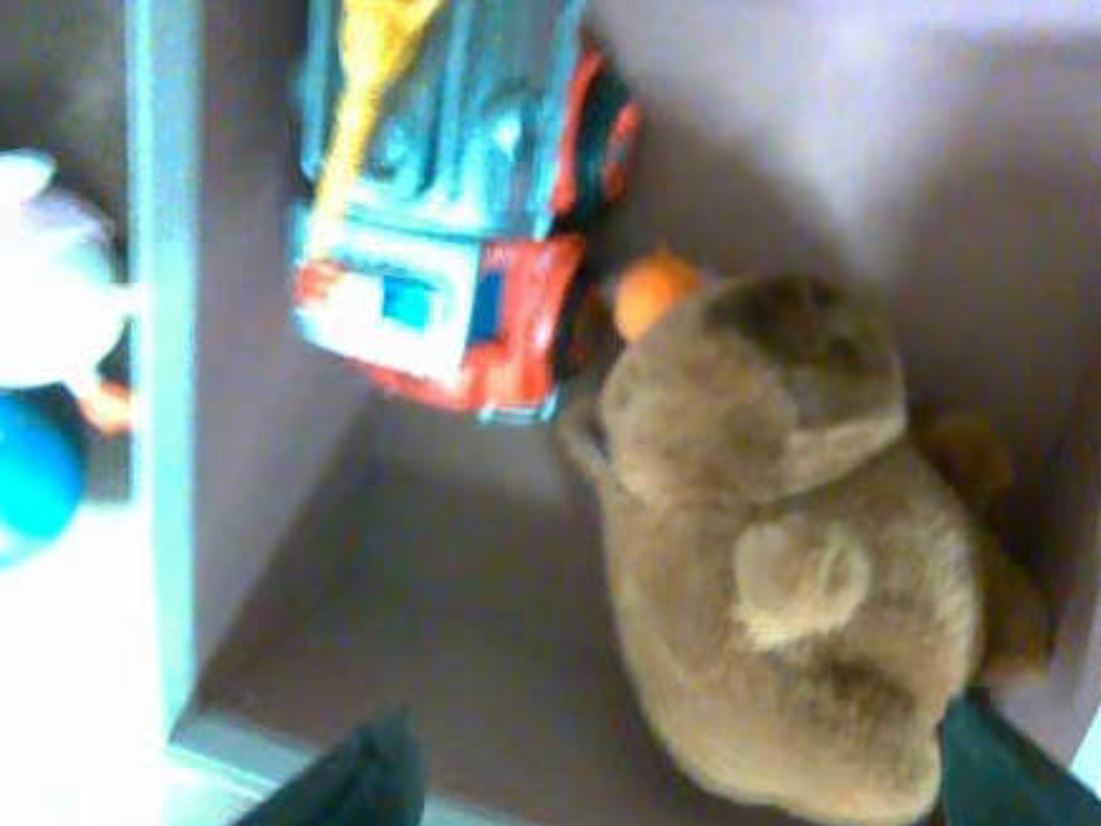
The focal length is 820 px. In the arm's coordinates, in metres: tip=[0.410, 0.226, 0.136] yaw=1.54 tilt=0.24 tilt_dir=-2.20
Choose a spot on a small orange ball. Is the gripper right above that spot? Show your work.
Small orange ball: pixel (657, 281)
Spot straight below the gripper: (732, 528)
Error right in the picture ≈ -0.024 m
Error up in the picture ≈ 0.043 m
Picture right, in the arm's axes = (cos(yaw), sin(yaw)) = (cos(1.54), sin(1.54)) = (0.031, 1.000)
Picture up, in the arm's axes = (-sin(yaw), cos(yaw)) = (-1.000, 0.031)
Move = error right * picture right + error up * picture up = -0.024 * (0.031, 1.000) + 0.043 * (-1.000, 0.031) = (-0.044, -0.023) m
Goal = tip + move = (0.410, 0.226) + (-0.044, -0.023) = (0.366, 0.203) m
Distance to move = sqrt((-0.044)^2 + (-0.023)^2) = 0.050 m
Lined up (within 0.02 m)? 0.050 >= 0.02, so no
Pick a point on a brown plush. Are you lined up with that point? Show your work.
Brown plush: pixel (821, 594)
Spot straight below the gripper: (732, 528)
Error right in the picture ≈ 0.017 m
Error up in the picture ≈ -0.009 m
Picture right, in the arm's axes = (cos(yaw), sin(yaw)) = (cos(1.54), sin(1.54)) = (0.031, 1.000)
Picture up, in the arm's axes = (-sin(yaw), cos(yaw)) = (-1.000, 0.031)
Move = error right * picture right + error up * picture up = 0.017 * (0.031, 1.000) + (-0.009) * (-1.000, 0.031) = (0.010, 0.017) m
Goal = tip + move = (0.410, 0.226) + (0.010, 0.017) = (0.420, 0.243) m
Distance to move = sqrt(0.010^2 + 0.017^2) = 0.01972 m
Lined up (within 0.02 m)? 0.01972 < 0.02, so yes
